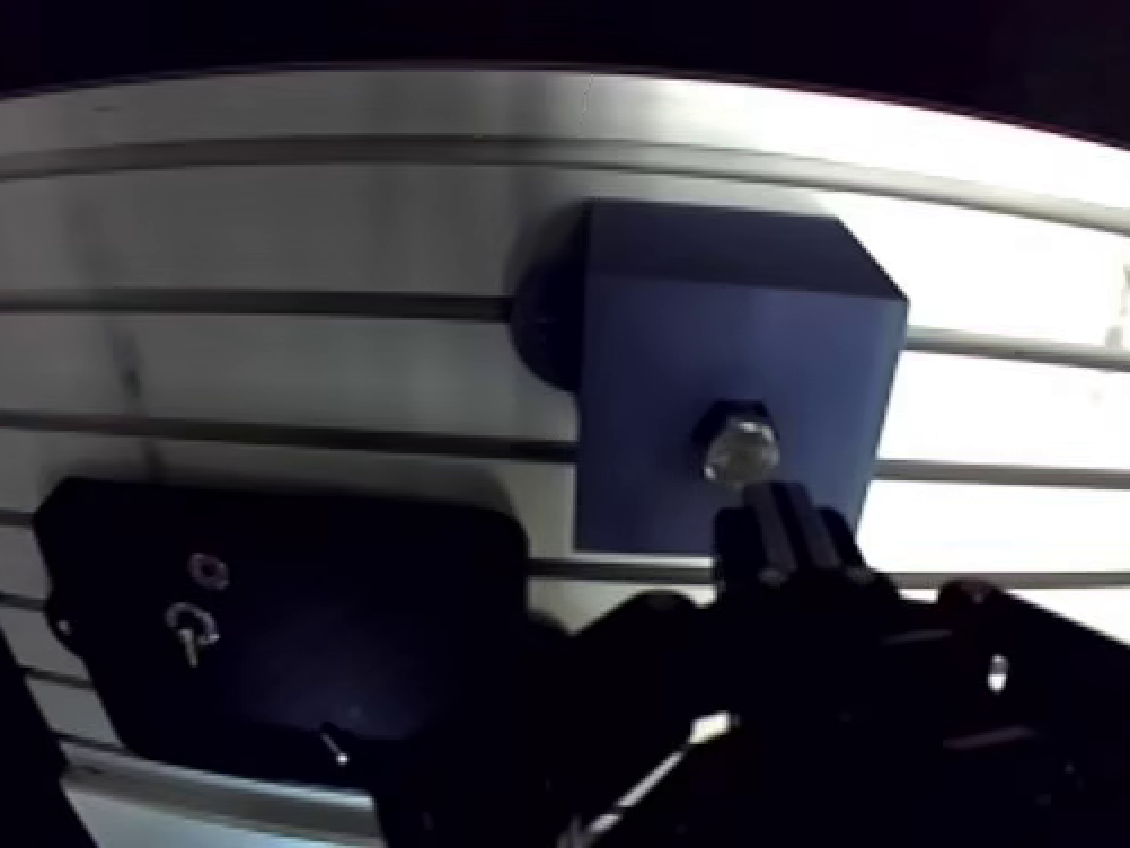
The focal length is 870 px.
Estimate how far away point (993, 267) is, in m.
0.256
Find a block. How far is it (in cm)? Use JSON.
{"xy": [736, 361], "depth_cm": 19.6}
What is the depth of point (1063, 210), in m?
0.250
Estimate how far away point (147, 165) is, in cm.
23.9
